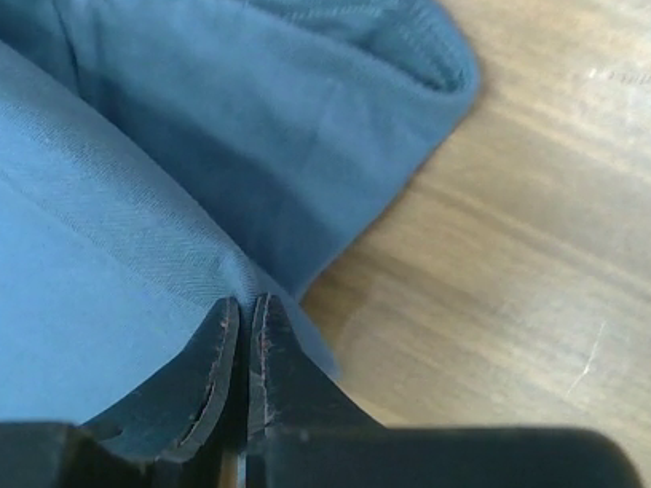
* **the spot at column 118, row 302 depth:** 193 millimetres
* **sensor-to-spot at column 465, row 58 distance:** 161 millimetres
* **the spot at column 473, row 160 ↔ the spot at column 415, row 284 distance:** 40 millimetres
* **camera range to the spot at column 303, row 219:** 183 millimetres
